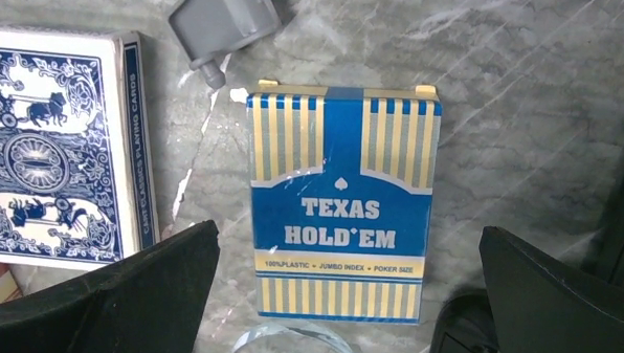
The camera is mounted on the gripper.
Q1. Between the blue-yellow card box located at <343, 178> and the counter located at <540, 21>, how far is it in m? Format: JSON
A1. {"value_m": 0.088}

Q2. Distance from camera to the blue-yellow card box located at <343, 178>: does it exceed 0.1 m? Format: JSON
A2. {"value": true}

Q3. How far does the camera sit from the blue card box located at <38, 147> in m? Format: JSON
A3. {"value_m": 0.171}

